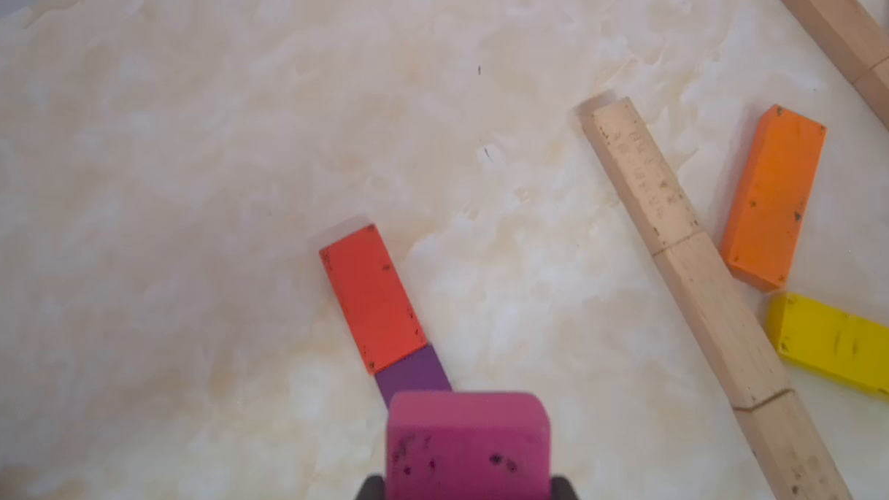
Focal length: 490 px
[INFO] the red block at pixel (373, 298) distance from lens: 0.229 metres
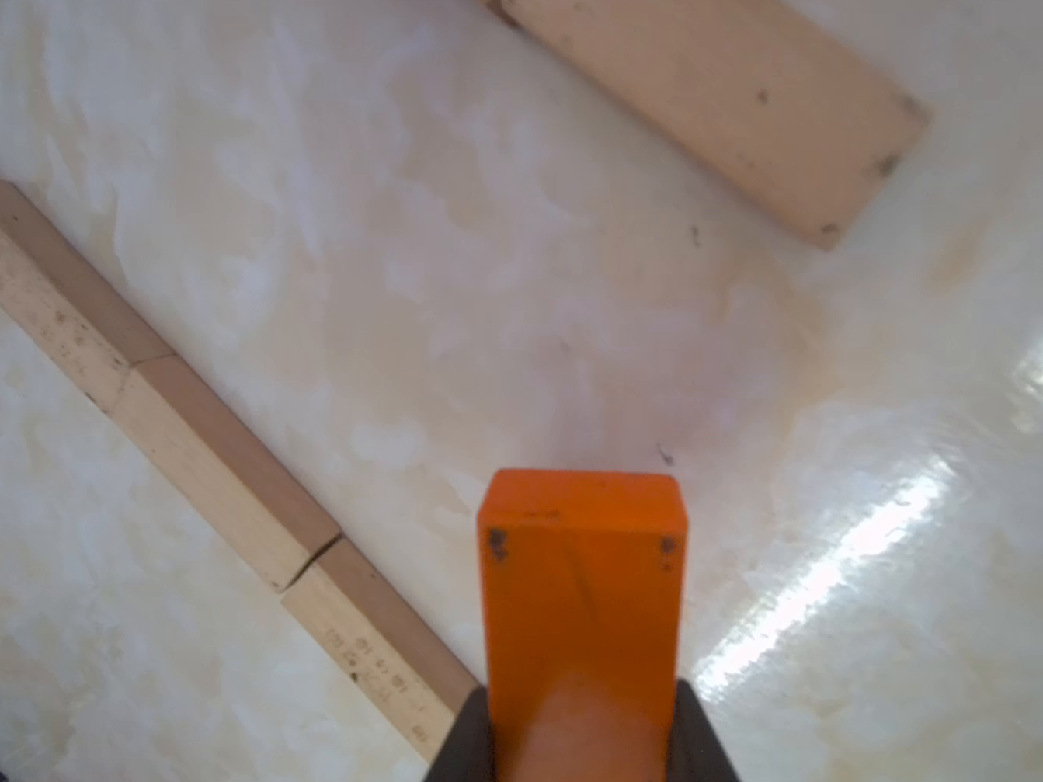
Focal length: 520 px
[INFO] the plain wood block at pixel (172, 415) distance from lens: 0.157 metres
